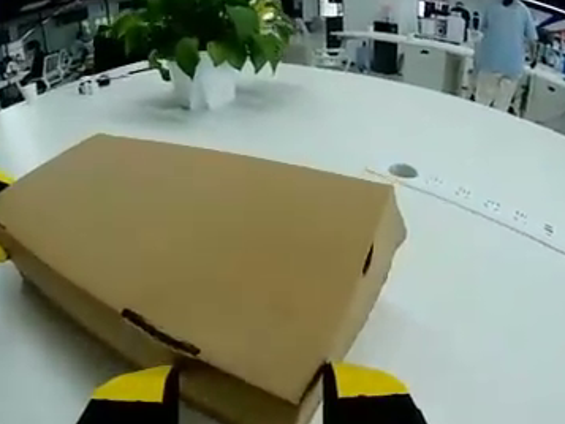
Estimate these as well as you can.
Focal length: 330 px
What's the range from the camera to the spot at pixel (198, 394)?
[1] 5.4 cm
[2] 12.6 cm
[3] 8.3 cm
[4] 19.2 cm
[2] 12.6 cm
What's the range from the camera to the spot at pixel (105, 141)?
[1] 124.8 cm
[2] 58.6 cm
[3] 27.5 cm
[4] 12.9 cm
[3] 27.5 cm
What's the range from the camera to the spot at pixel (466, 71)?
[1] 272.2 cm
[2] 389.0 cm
[1] 272.2 cm
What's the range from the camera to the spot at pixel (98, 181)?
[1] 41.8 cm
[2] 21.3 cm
[2] 21.3 cm
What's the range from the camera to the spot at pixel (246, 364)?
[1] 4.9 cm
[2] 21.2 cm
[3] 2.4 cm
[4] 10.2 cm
[4] 10.2 cm
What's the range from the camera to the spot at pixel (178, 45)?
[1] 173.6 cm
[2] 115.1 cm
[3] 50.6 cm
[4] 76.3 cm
[3] 50.6 cm
